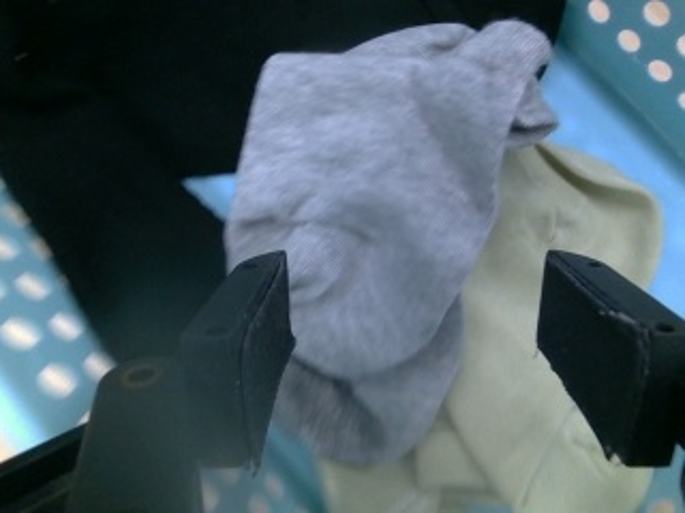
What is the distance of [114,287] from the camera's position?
0.150 meters

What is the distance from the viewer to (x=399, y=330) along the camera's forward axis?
0.425ft

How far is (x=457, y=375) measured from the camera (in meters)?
0.158

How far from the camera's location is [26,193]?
159 mm

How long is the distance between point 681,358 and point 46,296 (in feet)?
0.494

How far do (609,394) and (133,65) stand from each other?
191 mm

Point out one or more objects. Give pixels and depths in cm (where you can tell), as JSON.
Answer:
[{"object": "pale yellow cloth", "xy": [506, 325], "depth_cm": 16.3}, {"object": "black garment", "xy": [82, 137], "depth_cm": 17.3}, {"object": "grey sock", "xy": [392, 201]}]

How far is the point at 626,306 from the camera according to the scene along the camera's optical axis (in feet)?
0.233

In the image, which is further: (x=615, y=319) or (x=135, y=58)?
(x=135, y=58)

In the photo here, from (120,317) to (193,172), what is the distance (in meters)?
0.066

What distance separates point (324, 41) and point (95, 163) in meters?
0.095

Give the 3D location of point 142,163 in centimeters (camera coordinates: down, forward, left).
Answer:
(-3.5, 17.7, 7.4)

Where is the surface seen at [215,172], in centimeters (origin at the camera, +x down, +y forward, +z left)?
(-3.3, 18.5, 4.9)

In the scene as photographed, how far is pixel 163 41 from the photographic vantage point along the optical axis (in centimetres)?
18.2

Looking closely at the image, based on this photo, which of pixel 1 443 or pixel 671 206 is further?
pixel 1 443

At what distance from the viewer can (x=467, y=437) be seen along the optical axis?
5.99 inches

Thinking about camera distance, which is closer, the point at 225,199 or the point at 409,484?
the point at 409,484

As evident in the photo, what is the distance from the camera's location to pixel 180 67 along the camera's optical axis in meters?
0.182
